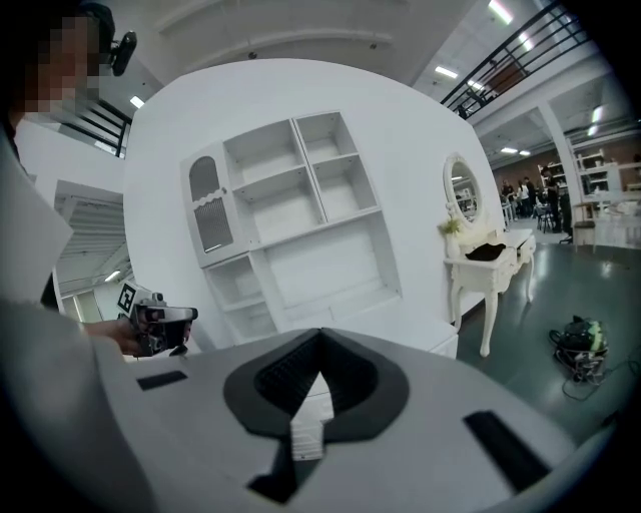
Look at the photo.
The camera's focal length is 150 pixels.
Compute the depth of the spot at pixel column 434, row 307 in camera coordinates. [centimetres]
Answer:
106.9 centimetres
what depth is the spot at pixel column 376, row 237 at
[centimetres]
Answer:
88.4 centimetres
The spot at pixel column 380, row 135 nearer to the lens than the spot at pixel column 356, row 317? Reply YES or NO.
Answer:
NO
